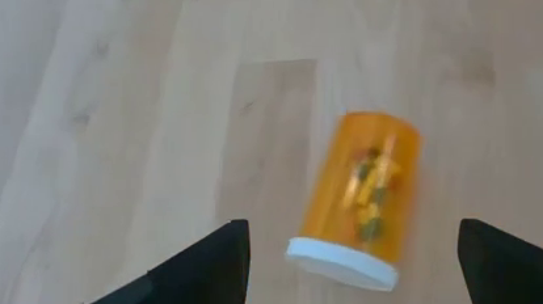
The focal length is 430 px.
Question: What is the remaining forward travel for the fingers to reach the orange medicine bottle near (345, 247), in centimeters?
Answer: about 3.9 centimeters

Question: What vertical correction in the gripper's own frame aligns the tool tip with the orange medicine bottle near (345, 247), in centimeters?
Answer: 2.5 centimeters down

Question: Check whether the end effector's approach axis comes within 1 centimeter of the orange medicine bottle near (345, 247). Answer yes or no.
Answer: no

